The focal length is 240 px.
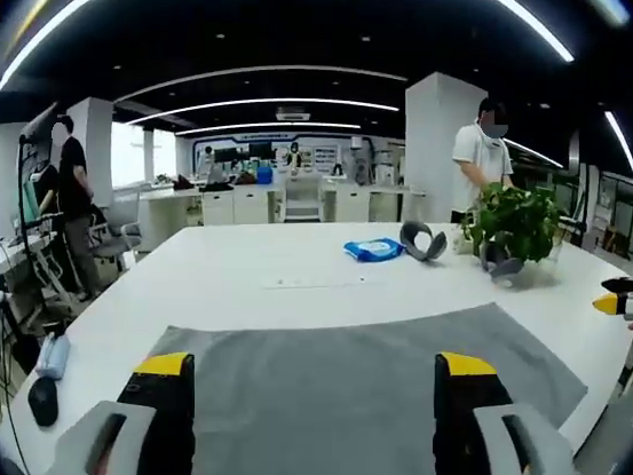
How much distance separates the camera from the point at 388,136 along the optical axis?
234.85 inches

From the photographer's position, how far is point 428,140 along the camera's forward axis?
318.4cm

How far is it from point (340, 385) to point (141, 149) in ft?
21.227

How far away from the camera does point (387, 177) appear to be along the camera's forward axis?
363.2 centimetres

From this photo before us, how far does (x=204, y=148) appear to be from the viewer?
595.5 centimetres

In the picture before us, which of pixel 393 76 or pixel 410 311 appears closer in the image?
pixel 410 311

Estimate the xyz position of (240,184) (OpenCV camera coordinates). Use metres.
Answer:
(-1.108, -0.774, 3.386)

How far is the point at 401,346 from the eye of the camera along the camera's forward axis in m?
0.346

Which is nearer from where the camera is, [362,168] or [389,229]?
[389,229]

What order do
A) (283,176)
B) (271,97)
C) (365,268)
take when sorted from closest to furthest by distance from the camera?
(365,268)
(283,176)
(271,97)

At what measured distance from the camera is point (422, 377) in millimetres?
275

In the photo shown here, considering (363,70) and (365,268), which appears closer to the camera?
(365,268)

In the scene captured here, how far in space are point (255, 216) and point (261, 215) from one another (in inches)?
2.69

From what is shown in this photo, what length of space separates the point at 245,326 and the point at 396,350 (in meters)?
0.261

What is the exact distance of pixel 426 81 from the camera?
9.885 feet

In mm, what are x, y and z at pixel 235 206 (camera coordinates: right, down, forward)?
(-938, -360, 2683)

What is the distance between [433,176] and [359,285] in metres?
3.161

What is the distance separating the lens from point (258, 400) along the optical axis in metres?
0.246

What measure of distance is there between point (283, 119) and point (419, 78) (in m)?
3.709

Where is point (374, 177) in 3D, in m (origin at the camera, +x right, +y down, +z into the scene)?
(0.934, -0.964, 3.758)

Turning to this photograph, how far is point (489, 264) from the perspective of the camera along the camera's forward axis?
61.9 cm

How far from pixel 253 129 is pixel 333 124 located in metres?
2.121

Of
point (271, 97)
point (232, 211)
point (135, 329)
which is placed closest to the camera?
point (135, 329)
